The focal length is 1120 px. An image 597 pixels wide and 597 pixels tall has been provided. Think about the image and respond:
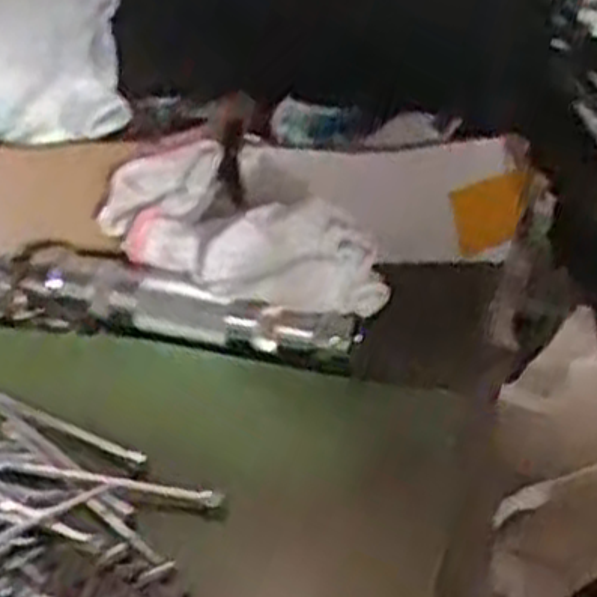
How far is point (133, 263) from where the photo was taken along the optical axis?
1.536 feet

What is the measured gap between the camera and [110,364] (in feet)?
1.55

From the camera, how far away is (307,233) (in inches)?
16.90

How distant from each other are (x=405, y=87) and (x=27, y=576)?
282mm

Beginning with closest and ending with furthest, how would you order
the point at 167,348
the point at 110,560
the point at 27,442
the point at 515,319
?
the point at 110,560 → the point at 27,442 → the point at 167,348 → the point at 515,319

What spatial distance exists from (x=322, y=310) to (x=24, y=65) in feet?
0.51

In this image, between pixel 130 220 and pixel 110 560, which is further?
pixel 130 220

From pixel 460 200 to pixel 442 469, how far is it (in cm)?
11.7

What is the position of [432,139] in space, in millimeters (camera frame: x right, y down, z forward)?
(56, -67, 475)

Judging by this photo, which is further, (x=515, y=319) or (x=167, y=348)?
(x=515, y=319)

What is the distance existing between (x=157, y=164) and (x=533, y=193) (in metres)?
0.16

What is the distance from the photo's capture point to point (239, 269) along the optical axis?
0.44 m

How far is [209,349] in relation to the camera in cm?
46.0

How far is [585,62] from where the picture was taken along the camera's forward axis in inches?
17.46

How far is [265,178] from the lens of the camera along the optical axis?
18.71 inches

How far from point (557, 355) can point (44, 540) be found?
364 millimetres

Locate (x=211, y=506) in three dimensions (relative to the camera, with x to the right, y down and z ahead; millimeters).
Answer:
(-31, 75, 401)

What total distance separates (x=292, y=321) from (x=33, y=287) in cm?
11.6

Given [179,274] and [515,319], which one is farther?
[515,319]

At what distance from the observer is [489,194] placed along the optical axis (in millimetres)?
480

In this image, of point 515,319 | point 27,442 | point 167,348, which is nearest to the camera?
point 27,442

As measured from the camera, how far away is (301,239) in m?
0.43

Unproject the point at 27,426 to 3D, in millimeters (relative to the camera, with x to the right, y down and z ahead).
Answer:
(-103, 49, 425)
